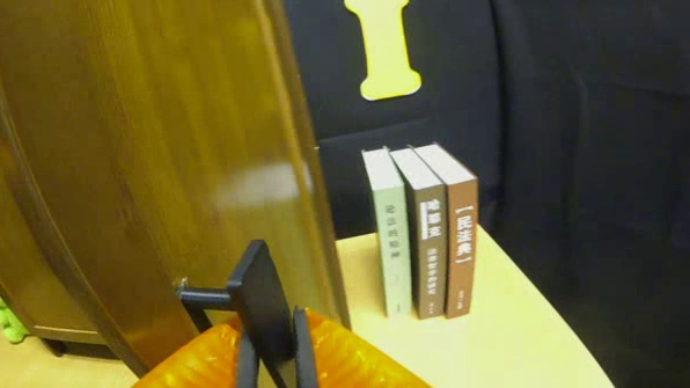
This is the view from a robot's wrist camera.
Operator: With the spot at (188, 351) as zero, what's the depth of the spot at (455, 2)? No need to be exact.
Robot: 746 millimetres
Operator: What is the direct line distance between the spot at (362, 294) and the spot at (188, 351)? No need to be exact.
Robot: 610 millimetres
Operator: Where along the depth axis is the spot at (362, 294), counting from the camera? No need to be exact.
Robot: 688 millimetres
